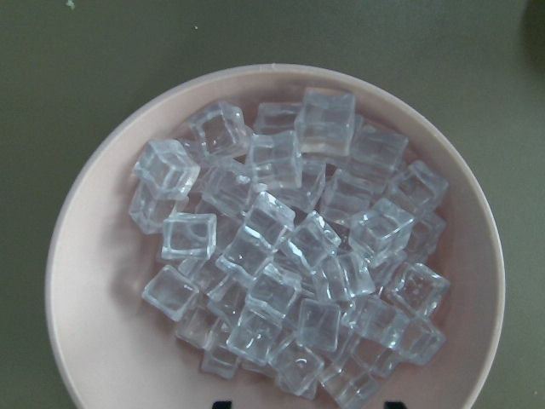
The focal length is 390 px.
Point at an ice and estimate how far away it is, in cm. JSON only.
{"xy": [165, 166], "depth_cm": 19.3}
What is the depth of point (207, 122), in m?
0.197
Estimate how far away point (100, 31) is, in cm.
26.1
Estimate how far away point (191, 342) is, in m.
0.234
